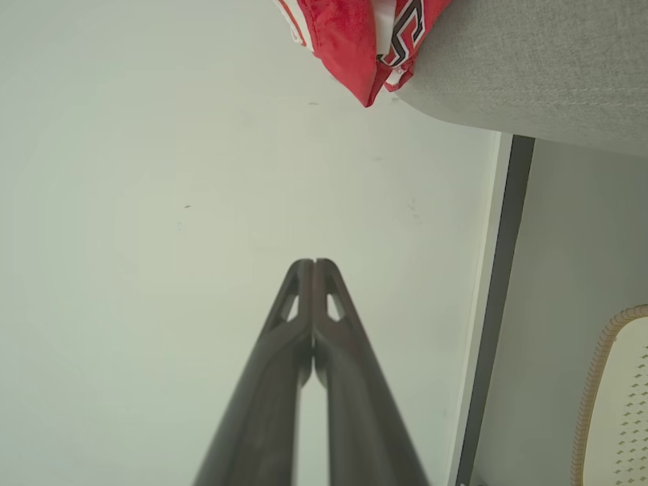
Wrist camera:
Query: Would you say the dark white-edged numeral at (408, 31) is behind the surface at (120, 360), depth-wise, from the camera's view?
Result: No.
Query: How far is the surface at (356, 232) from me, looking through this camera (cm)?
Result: Roughly 67.5 cm.
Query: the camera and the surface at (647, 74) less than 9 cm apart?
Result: No.
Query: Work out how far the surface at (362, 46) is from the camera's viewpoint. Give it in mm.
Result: Roughly 228 mm.
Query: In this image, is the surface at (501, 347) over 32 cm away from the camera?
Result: Yes.
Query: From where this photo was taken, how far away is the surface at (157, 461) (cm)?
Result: Roughly 83.1 cm.
